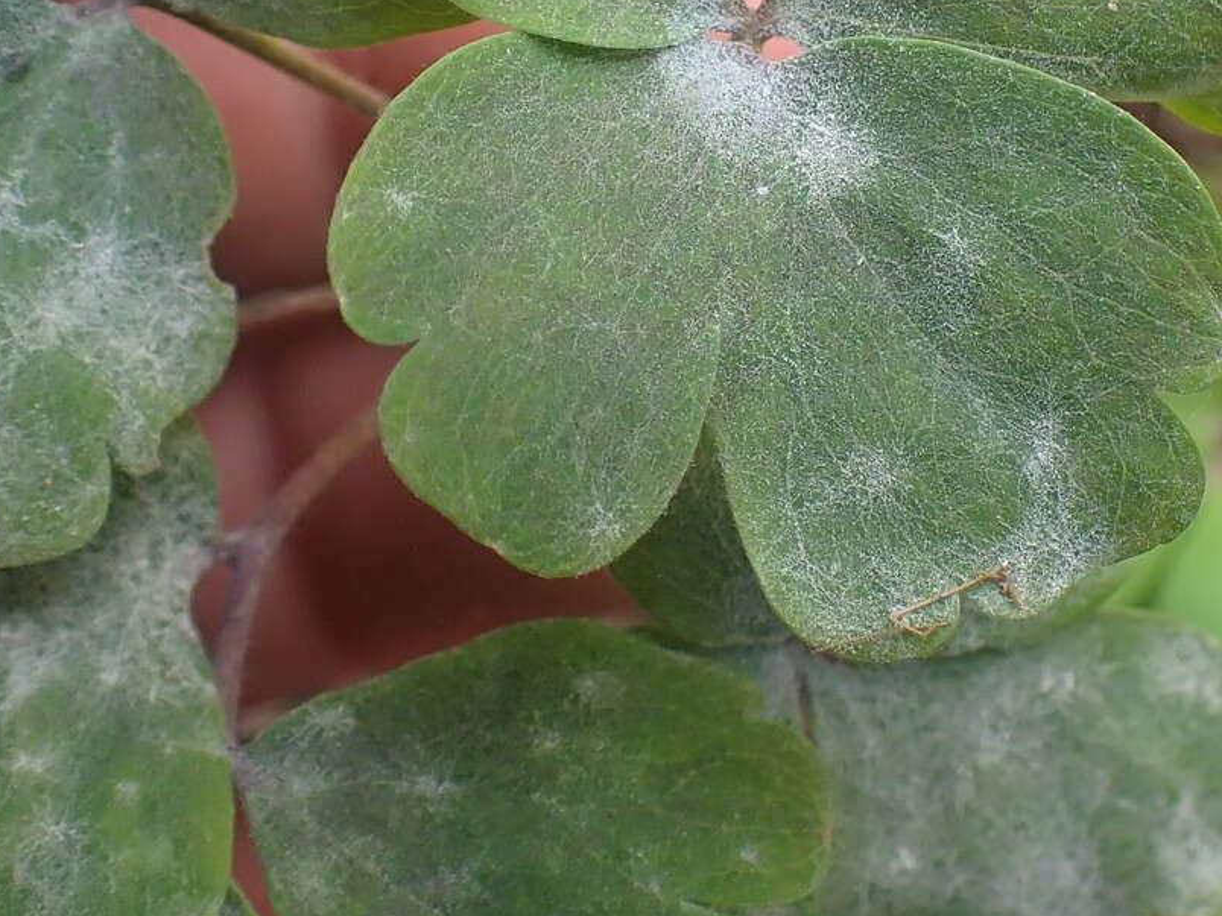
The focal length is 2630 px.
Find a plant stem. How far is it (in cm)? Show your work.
Pixel: (268, 544)
Edges: (227, 728), (364, 407)
Size in the image = sqrt((364 - 227)^2 + (728 - 407)^2) = 349 px
Real size ≈ 2.2 cm
Depth = focal length * real size / size in the image = 2630 * 2.2 / 349 = 16.6 cm
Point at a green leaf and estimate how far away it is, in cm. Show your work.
Pixel: (788, 312)
Edges: (333, 249), (1204, 374)
Size in the image = sqrt((1204 - 333)^2 + (374 - 249)^2) = 880 px
Real size ≈ 4.8 cm
Depth = focal length * real size / size in the image = 2630 * 4.8 / 880 = 14.3 cm
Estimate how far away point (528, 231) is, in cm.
14.4
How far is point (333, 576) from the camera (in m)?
0.215
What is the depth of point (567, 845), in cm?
15.5
